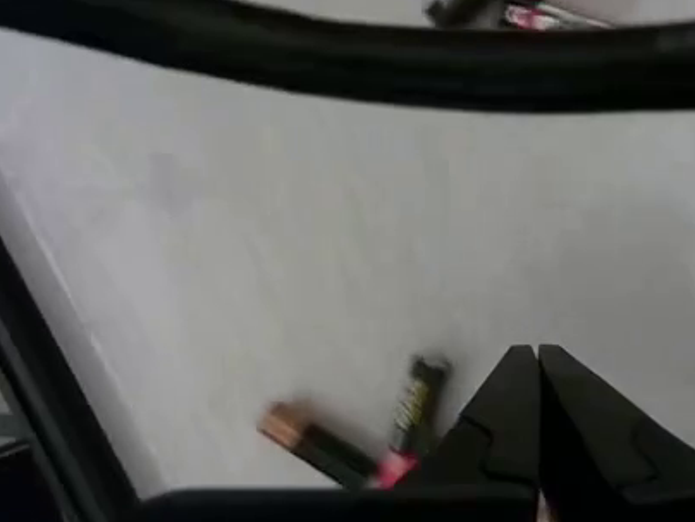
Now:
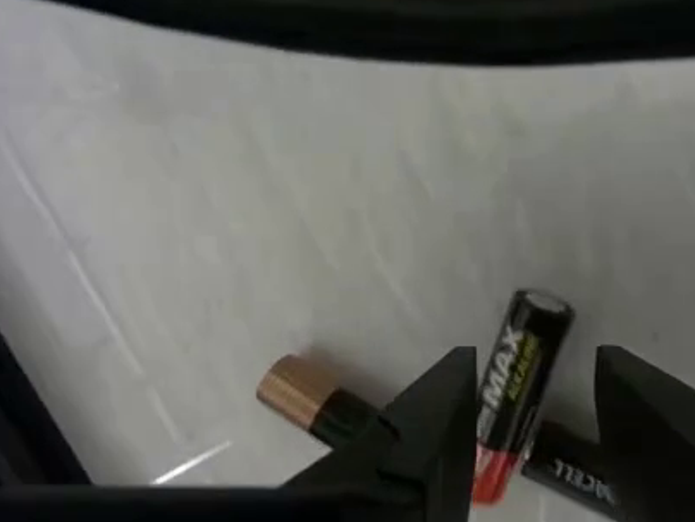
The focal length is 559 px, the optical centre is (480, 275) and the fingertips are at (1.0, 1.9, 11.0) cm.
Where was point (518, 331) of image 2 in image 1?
[417, 381]
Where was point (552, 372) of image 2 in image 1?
[441, 405]
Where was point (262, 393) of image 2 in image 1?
[261, 427]
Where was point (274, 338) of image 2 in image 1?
[264, 393]
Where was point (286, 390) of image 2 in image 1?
[278, 424]
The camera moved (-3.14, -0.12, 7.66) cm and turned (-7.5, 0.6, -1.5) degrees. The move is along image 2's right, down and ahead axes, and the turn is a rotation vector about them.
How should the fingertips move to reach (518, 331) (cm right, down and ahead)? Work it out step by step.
Match in image 1: (417, 381)
Lens distortion: small
Corrected for the turn = (417, 381) rotated by (7.5, -0.6, 1.5) degrees = (410, 305)
Parallax in x = 410 − 518 = -108 px
Pixels from centre = 410 − 480 = -70 px
Depth = (focal length × move right − pixels from centre × move ahead) / parallax = (559 × (-3.14) − (-70) × 7.66) / (-108) = (-1755.26 − (-536.2)) / (-108) = -1219.06 / (-108) = 11.3 cm
Right of the camera = (x − centre x) × depth / focal length = (518 − 480) × 11.3 / 559 = 0.8 cm
Down from the camera = (y − centre y) × depth / focal length = (331 − 275) × 11.3 / 559 = 1.1 cm
Offset = (right, down, depth) − fingertips = (0.8, 1.1, 11.3) − (1.0, 1.9, 11.0) = (-0.2, -0.8, 0.3) cm
Between the fingers? maybe
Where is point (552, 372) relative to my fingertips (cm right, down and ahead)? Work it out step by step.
Match in image 1: (441, 405)
Lens distortion: small
Corrected for the turn = (441, 405) rotated by (7.5, -0.6, 1.5) degrees = (434, 329)
Parallax in x = 434 − 552 = -118 px
Pixels from centre = 434 − 480 = -46 px
Depth = (focal length × move right − pixels from centre × move ahead) / parallax = (559 × (-3.14) − (-46) × 7.66) / (-118) = (-1755.26 − (-352.36)) / (-118) = -1402.9 / (-118) = 11.9 cm
Right of the camera = (x − centre x) × depth / focal length = (552 − 480) × 11.9 / 559 = 1.5 cm
Down from the camera = (y − centre y) × depth / focal length = (372 − 275) × 11.9 / 559 = 2.1 cm
Offset = (right, down, depth) − fingertips = (1.5, 2.1, 11.9) − (1.0, 1.9, 11.0) = (0.5, 0.2, 0.9) cm
Between the fingers? maybe
